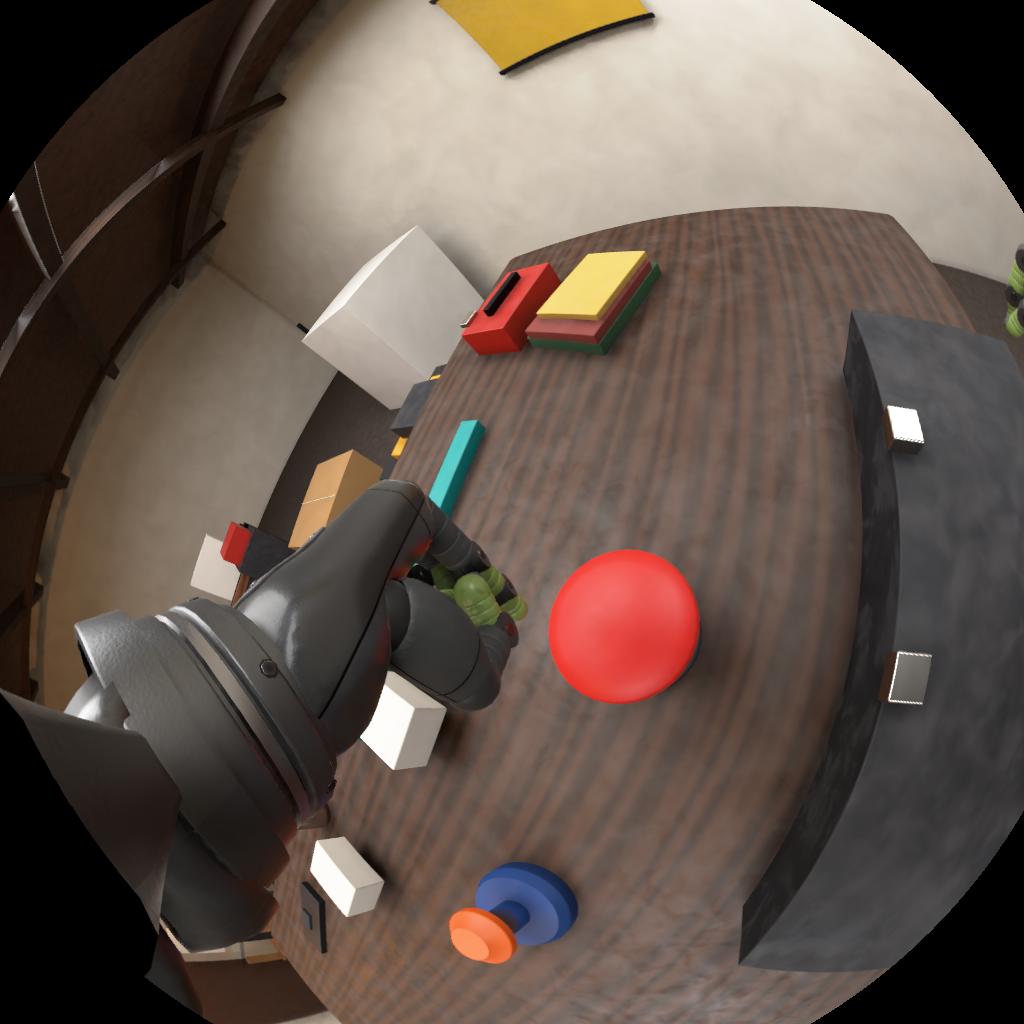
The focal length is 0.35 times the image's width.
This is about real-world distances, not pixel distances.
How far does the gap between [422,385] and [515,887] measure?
0.995 meters

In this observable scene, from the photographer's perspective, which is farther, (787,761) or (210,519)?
(210,519)

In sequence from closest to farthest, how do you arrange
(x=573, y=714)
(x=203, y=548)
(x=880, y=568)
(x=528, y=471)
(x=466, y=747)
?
(x=880, y=568) < (x=573, y=714) < (x=466, y=747) < (x=528, y=471) < (x=203, y=548)

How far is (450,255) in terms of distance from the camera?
223.1 centimetres

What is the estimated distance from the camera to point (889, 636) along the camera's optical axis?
12.3 centimetres

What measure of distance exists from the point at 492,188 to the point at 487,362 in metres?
2.003

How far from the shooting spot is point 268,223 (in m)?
1.984

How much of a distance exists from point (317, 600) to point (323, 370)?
5.097 metres

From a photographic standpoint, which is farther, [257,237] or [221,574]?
[257,237]

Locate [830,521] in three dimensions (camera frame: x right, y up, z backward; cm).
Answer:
(28.7, -0.9, -23.2)

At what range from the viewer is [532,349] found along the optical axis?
22.17 inches

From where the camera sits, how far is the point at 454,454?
0.514 metres

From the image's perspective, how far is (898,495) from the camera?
140 mm

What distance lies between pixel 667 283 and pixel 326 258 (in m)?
3.437

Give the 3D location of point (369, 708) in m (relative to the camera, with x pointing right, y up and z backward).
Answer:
(-0.035, -0.048, -0.073)

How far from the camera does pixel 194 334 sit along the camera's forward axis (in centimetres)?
260.0

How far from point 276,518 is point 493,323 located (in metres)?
3.735

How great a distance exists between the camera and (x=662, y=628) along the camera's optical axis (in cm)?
19.5

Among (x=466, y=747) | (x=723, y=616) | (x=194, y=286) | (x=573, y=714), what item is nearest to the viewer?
(x=723, y=616)

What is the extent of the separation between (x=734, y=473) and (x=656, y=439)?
0.098 meters

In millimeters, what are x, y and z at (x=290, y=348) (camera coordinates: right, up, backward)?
(-2847, 2102, -3647)

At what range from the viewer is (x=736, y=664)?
0.239 m

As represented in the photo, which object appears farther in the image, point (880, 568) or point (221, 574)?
point (221, 574)
